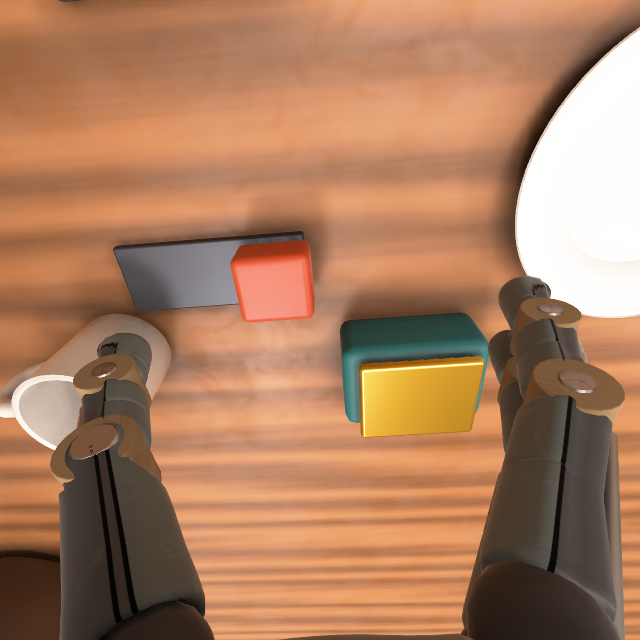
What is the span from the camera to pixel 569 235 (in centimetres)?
24.0

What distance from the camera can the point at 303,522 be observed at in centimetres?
42.1

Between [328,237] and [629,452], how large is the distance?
1.234 feet

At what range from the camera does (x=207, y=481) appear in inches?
15.00

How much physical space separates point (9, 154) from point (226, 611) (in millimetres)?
629

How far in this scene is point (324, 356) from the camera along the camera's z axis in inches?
11.71

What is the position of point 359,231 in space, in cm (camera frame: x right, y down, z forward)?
(2.7, -6.0, 24.4)

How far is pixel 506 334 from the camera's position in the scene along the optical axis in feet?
0.38

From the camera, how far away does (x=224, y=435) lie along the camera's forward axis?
345mm

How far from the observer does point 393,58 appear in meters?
0.20

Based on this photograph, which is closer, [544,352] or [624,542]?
[544,352]

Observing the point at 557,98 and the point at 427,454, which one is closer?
the point at 557,98

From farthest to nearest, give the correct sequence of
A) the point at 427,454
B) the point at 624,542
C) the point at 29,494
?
the point at 624,542 > the point at 29,494 > the point at 427,454

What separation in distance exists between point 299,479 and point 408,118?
1.118 ft

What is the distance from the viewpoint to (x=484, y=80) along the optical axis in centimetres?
20.0

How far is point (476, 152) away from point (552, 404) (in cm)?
20.2

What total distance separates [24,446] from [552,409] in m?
0.45

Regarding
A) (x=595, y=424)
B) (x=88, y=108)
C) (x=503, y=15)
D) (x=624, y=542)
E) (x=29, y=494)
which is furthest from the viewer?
(x=624, y=542)

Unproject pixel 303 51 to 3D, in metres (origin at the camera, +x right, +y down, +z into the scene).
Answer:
(-0.009, -0.144, 0.193)

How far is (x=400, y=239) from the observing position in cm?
24.7

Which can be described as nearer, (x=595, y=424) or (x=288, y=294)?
(x=595, y=424)

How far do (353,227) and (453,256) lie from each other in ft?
0.24

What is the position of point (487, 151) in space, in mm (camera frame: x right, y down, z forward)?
(102, -102, 219)
